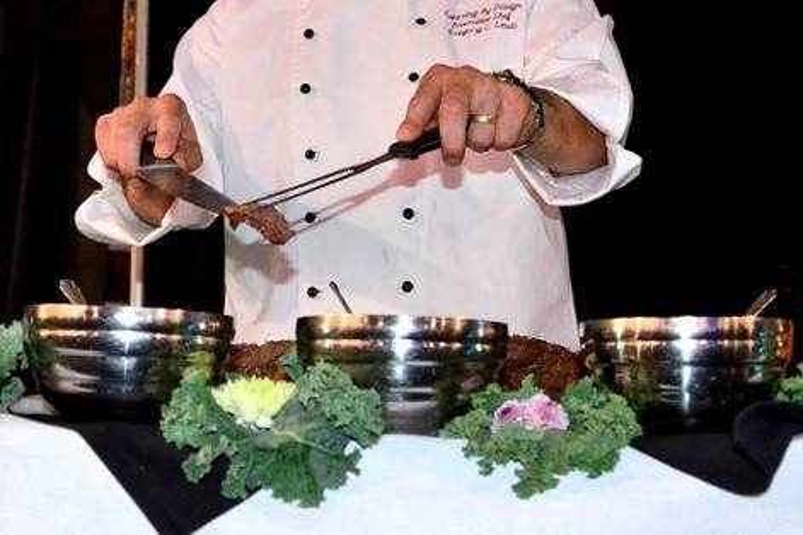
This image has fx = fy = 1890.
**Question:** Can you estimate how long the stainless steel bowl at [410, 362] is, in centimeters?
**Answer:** 24.3 cm.

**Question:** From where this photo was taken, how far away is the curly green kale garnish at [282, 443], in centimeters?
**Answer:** 216.0 cm.

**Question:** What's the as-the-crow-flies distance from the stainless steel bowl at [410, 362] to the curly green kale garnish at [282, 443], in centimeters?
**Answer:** 21.4 cm.

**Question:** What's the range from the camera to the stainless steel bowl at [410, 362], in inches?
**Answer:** 90.1 in.

